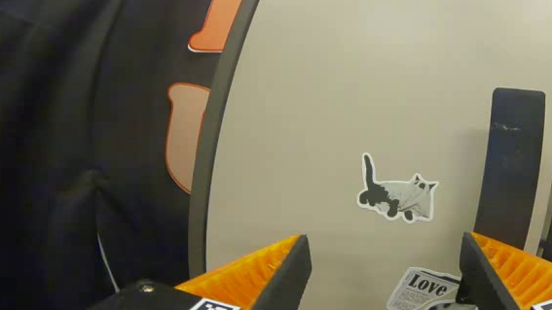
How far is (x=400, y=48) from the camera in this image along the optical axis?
0.21m

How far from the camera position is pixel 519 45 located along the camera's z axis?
177 mm

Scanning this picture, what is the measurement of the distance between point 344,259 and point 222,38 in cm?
70.5

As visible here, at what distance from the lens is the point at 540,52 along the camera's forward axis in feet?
0.56

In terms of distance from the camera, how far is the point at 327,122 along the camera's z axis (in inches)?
9.06

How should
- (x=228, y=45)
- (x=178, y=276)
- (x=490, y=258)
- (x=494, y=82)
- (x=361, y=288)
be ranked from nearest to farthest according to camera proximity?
(x=490, y=258) < (x=494, y=82) < (x=361, y=288) < (x=228, y=45) < (x=178, y=276)

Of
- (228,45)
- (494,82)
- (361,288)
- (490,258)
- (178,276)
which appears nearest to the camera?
(490,258)

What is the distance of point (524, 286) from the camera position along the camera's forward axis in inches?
3.16

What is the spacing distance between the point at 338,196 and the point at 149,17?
2.833ft

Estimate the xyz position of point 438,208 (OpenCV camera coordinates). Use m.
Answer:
(0.113, 0.049, 0.203)

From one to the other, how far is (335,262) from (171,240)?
760 millimetres

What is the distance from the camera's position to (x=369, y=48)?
22.0cm

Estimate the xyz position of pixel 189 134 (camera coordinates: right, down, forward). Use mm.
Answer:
(-228, -48, 796)

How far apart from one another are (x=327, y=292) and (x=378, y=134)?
0.502 ft

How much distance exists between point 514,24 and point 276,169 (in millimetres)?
241

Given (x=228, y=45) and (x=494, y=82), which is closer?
(x=494, y=82)

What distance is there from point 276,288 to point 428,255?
143 millimetres

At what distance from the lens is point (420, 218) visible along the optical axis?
20.7 cm

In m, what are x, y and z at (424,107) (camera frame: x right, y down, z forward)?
(0.108, -0.038, 0.206)

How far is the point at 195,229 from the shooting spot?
0.868ft

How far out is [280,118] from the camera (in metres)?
0.24

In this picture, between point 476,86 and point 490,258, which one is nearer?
point 490,258

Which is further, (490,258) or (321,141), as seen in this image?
(321,141)
